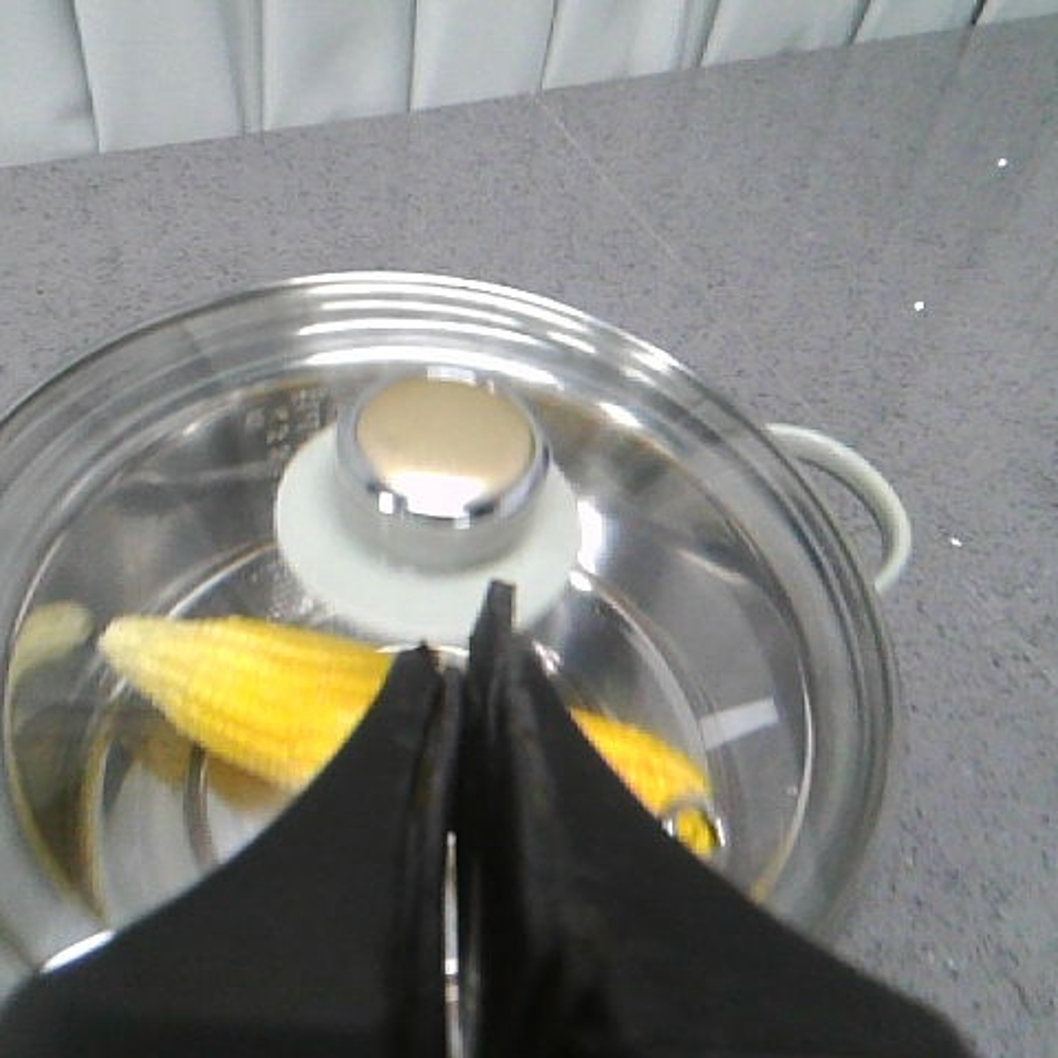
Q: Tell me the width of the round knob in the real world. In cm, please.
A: 4.2 cm
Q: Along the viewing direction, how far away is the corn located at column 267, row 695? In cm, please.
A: 30.2 cm
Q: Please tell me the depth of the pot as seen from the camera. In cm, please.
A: 32.6 cm
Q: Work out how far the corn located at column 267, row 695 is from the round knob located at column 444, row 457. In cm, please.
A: 11.5 cm
